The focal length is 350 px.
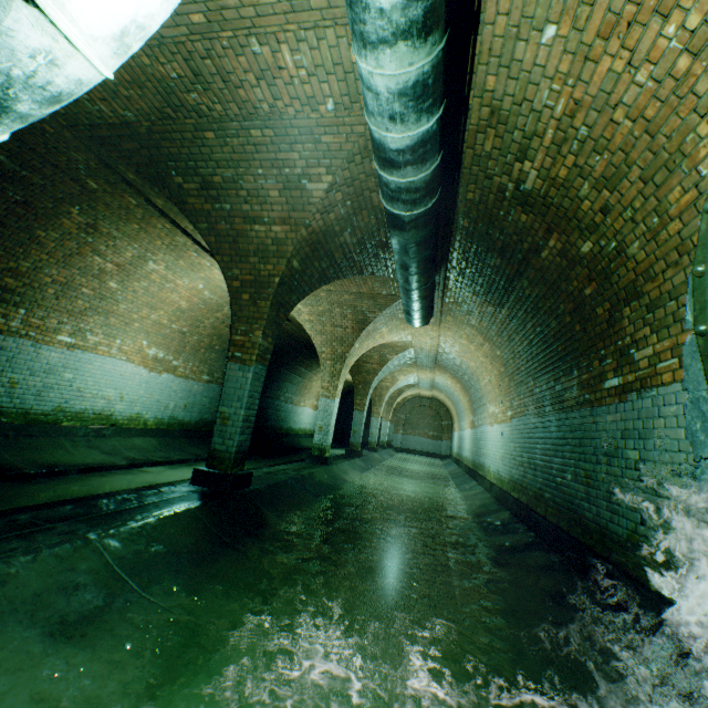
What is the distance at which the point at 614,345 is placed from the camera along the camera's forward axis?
3.79m

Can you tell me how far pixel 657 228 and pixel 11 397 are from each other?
9.91 metres

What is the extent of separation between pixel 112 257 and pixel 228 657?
7.84 m

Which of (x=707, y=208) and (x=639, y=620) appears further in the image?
(x=639, y=620)

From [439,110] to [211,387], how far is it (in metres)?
11.9

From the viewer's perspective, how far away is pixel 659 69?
2.33 m

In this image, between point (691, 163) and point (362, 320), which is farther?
point (362, 320)

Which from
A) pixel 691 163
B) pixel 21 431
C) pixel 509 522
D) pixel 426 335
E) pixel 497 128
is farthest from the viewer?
pixel 426 335

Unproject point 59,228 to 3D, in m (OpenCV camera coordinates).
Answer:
(-5.37, -2.29, 6.45)

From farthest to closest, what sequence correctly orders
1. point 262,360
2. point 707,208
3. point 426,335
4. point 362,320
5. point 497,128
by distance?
point 426,335
point 362,320
point 262,360
point 497,128
point 707,208

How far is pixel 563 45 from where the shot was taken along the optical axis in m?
2.65

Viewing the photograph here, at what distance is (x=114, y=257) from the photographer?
754 centimetres

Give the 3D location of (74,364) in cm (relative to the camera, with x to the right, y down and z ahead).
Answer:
(-614, 23, 778)

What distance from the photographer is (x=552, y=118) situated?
3.17 m

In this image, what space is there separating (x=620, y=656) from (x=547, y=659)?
482mm

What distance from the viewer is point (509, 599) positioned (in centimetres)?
359

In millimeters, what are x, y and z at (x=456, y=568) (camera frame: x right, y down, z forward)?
(1266, 2648, 4379)

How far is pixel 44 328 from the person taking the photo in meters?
7.09

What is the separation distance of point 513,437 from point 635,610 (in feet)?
17.1

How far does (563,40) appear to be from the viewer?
8.61ft

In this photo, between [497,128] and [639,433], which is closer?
[639,433]

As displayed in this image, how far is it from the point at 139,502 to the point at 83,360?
5.77 metres

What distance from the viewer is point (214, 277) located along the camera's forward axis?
350 inches
